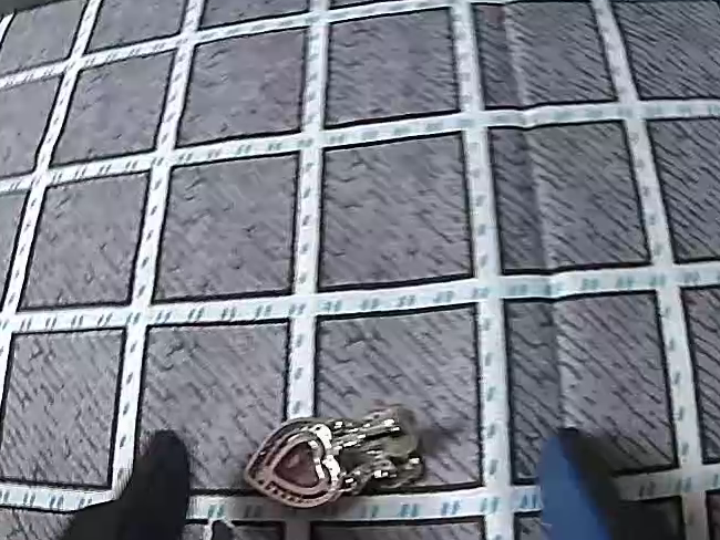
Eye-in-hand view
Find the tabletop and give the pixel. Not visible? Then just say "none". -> <404, 204>
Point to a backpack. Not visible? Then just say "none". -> none
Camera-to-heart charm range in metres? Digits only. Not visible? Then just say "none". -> 0.13
